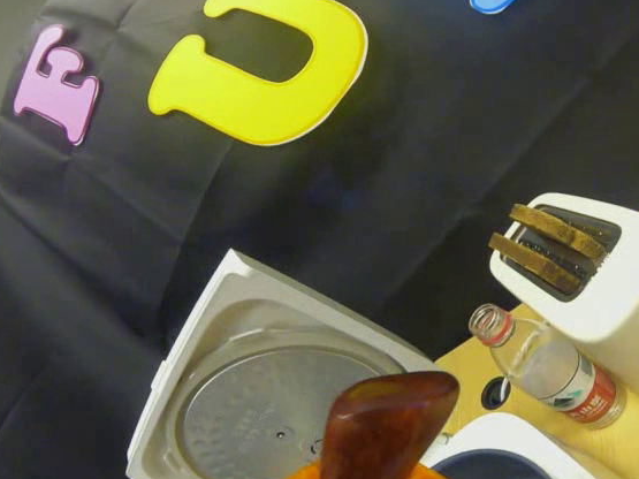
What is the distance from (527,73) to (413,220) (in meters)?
0.30

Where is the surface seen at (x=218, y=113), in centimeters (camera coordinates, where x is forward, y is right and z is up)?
(52.1, -15.5, 22.1)

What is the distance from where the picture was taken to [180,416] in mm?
194

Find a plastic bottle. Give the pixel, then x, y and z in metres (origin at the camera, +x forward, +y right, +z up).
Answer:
(554, 371), at (0.222, 0.178, -0.107)

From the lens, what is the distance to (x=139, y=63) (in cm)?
52.7

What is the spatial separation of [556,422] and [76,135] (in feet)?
3.19

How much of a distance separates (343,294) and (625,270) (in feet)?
1.49

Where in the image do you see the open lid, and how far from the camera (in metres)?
(257, 407), 0.206 metres

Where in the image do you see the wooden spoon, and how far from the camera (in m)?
(383,440), 0.068 m

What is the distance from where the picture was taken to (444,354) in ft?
2.01

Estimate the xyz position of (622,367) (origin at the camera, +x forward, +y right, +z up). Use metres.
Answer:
(0.204, 0.241, -0.105)

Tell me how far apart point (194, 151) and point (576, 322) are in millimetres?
578

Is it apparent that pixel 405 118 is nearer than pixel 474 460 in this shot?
No

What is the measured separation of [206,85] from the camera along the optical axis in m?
0.50

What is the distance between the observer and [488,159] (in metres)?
0.46

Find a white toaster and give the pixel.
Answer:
[611, 286]

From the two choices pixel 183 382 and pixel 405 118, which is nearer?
pixel 183 382

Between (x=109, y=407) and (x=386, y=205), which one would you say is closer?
(x=386, y=205)

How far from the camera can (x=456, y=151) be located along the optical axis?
465 millimetres

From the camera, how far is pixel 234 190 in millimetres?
577

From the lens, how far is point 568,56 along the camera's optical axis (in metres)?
0.35
